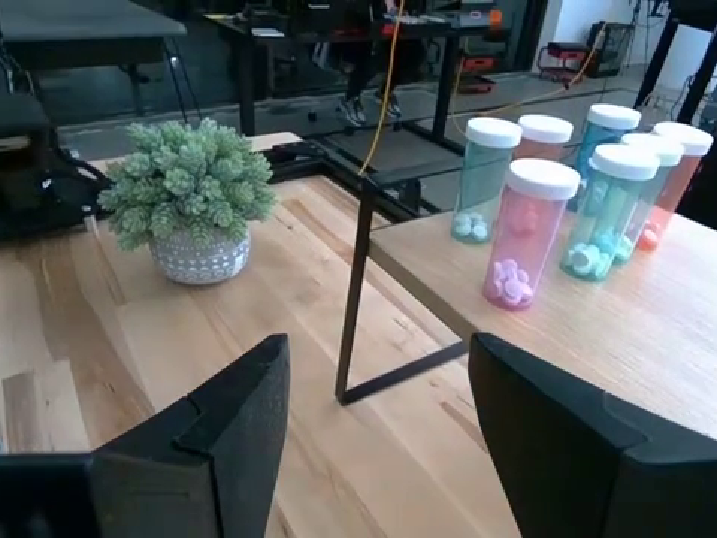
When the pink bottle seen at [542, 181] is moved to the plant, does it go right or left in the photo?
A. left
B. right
A. left
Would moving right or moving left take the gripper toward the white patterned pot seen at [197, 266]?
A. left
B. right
A. left
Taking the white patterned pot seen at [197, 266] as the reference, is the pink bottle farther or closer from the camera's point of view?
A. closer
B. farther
A. closer
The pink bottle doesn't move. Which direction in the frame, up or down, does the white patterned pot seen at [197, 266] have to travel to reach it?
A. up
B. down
A. up
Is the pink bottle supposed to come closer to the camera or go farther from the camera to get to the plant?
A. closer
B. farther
B. farther
